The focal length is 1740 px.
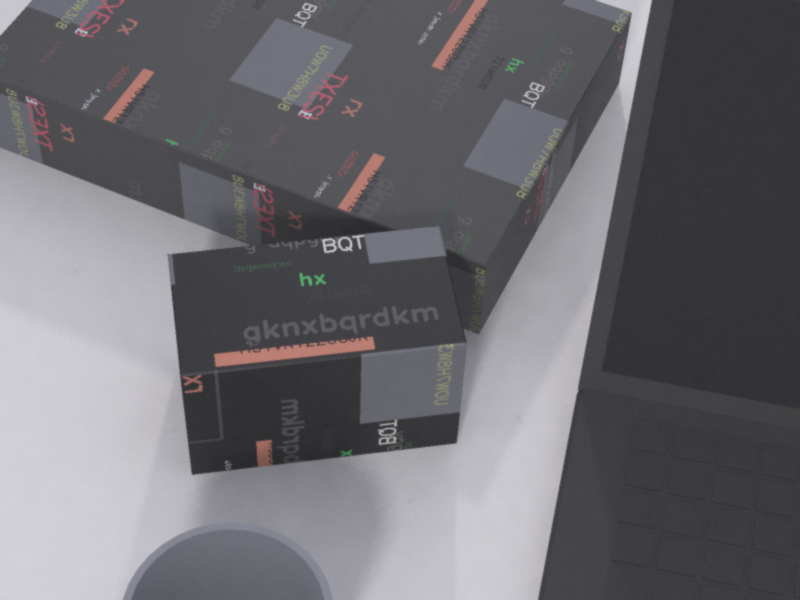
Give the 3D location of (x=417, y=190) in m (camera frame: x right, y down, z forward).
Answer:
(0.008, -0.050, 0.798)

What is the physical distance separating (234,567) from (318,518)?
85 millimetres

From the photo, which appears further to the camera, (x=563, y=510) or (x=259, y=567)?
(x=563, y=510)

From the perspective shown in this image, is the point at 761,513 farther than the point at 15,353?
No

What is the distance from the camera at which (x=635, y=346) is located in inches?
30.31

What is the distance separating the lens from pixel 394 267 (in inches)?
29.09

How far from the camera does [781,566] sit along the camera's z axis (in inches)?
28.60

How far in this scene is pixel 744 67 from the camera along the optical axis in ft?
2.366

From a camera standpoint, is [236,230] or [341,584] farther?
[236,230]

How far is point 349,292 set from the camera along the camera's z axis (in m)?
0.730

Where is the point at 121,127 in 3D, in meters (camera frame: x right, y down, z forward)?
(-0.131, -0.081, 0.817)

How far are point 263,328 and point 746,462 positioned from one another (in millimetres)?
219

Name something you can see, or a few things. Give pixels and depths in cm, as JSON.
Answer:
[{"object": "box", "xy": [317, 349], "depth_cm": 71.1}]

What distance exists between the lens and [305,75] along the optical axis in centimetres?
84.1

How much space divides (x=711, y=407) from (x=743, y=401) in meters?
0.014

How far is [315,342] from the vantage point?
713 mm

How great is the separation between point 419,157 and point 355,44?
80 mm

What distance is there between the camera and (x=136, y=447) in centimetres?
76.8
